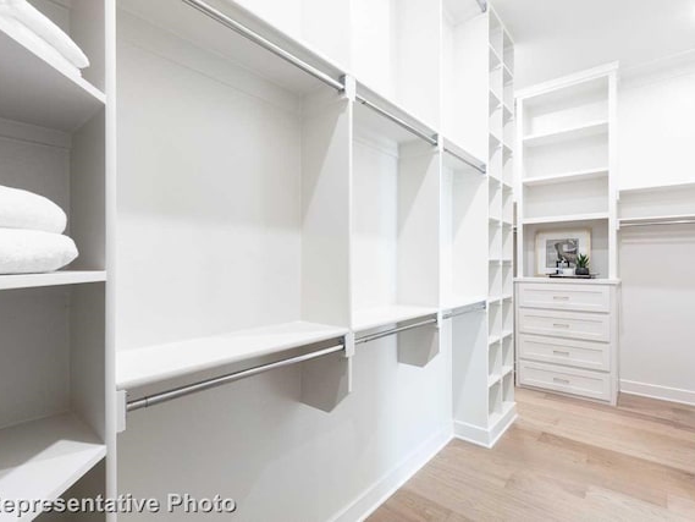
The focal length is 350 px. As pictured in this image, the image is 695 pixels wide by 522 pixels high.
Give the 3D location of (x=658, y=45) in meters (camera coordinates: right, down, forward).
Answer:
(2.61, -1.80, 2.88)

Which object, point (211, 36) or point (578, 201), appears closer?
point (211, 36)

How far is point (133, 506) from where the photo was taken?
0.96m

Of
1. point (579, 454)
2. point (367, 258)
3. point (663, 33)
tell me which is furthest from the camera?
point (663, 33)

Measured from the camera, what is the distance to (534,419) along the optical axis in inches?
110

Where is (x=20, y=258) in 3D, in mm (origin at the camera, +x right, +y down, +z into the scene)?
(-456, -3, 508)

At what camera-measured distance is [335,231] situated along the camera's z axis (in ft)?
4.25

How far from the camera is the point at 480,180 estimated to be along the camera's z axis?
2399 mm

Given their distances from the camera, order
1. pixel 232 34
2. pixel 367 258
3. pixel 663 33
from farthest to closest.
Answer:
pixel 663 33, pixel 367 258, pixel 232 34

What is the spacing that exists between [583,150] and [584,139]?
11 cm

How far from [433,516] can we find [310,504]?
70 centimetres

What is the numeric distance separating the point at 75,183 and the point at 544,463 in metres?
2.73

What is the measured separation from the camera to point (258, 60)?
1.15 meters

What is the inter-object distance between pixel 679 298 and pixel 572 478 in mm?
2204

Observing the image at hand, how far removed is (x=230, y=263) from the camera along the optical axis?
3.89 ft

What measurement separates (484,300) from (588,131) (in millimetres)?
2261

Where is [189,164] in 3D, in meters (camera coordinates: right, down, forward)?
(-0.47, -0.29, 1.08)

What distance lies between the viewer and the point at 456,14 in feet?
7.97

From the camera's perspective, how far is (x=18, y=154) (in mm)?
766

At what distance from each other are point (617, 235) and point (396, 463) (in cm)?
296

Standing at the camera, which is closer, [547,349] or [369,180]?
[369,180]

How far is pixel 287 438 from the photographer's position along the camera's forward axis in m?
1.38

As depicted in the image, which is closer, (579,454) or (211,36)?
(211,36)
